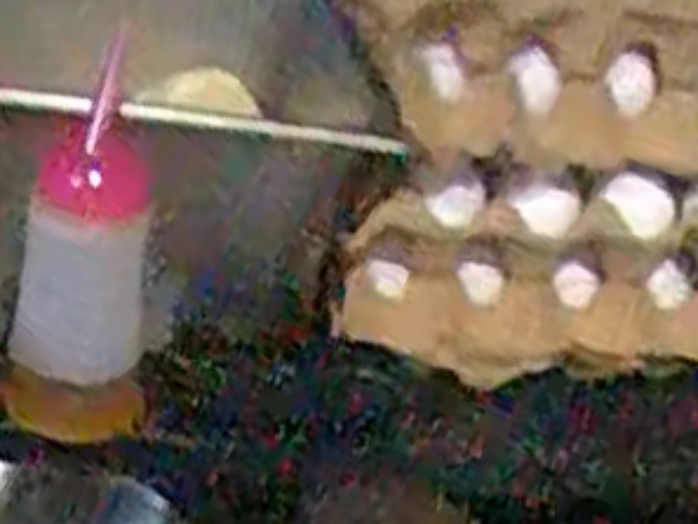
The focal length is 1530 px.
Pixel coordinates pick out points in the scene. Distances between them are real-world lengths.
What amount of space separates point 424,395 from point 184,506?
0.228 meters

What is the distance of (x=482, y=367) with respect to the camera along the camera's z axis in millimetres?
823

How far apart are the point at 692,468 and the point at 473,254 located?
16.2cm

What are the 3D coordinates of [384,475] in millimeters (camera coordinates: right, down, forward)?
(21, 130, 940)

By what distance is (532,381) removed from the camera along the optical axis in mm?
827

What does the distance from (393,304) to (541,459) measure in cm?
12.5

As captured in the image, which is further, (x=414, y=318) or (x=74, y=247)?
(x=414, y=318)

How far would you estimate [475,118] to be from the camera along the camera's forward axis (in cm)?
74.1

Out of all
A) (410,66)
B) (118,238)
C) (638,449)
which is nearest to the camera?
(118,238)

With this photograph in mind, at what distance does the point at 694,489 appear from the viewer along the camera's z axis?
2.672 ft

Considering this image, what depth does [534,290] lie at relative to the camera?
30.99 inches

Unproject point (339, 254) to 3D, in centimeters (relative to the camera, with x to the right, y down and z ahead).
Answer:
(-0.5, -0.4, 80.7)

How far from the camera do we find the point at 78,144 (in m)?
0.667

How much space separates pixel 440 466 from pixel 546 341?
130mm

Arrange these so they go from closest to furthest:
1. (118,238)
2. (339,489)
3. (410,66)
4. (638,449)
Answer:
(118,238) < (410,66) < (638,449) < (339,489)

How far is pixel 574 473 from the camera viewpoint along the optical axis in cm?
85.8

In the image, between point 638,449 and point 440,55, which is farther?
point 638,449

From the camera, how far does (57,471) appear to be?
1.023 m

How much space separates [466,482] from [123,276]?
1.041 feet

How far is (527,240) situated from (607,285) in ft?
0.231

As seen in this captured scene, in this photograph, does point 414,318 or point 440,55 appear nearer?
point 440,55

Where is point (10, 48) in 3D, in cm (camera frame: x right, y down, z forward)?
(-18.2, -11.5, 80.7)

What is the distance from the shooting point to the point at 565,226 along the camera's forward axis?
31.16 inches
